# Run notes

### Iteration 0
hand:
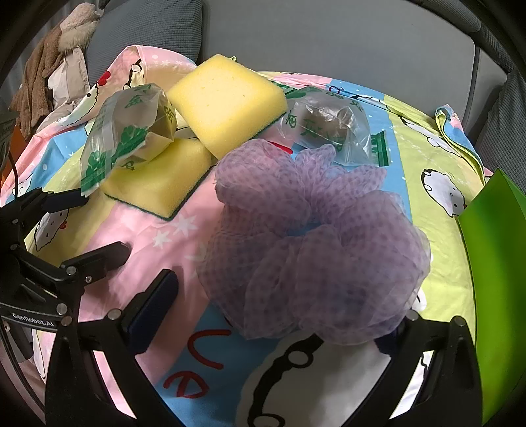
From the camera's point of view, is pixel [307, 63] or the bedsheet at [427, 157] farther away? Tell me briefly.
Pixel [307, 63] is farther.
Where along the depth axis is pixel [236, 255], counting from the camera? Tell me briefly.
Approximately 8.8 centimetres.
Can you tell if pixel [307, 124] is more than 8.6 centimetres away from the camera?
yes

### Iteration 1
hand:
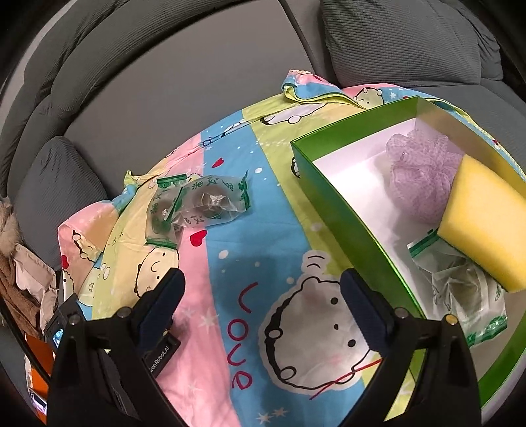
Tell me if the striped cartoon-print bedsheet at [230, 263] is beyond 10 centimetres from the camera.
yes
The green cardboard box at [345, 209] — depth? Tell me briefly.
Around 12.8 centimetres.
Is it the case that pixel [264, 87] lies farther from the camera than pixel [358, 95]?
yes

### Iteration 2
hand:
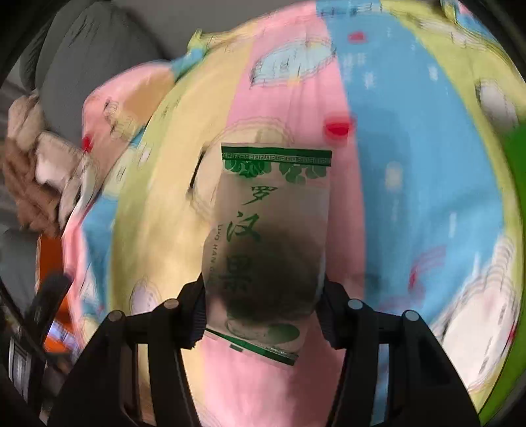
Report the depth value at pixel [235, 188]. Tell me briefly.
The depth is 10.7 centimetres.
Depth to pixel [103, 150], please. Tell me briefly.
Looks like 26.4 centimetres.
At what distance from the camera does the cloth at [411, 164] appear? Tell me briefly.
Maybe 11.0 centimetres.
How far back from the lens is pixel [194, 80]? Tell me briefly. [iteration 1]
Approximately 40.9 centimetres.
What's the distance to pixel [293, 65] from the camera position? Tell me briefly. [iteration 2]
18.5 centimetres or so.
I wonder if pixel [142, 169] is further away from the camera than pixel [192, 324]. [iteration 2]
yes
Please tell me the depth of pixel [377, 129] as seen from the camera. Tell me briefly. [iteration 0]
Maybe 22.5 centimetres.
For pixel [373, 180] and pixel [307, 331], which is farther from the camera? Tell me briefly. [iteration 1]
It's pixel [373, 180].
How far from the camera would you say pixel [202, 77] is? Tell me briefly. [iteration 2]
Its depth is about 26.8 centimetres.
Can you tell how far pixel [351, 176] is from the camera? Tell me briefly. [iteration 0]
10.6 centimetres from the camera.
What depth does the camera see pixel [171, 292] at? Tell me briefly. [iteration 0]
About 9.5 centimetres.
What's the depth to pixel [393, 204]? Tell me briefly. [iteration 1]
Estimated at 18.3 centimetres.
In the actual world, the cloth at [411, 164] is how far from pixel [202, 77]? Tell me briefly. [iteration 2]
Approximately 32.2 centimetres.
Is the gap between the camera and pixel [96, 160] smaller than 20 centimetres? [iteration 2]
no
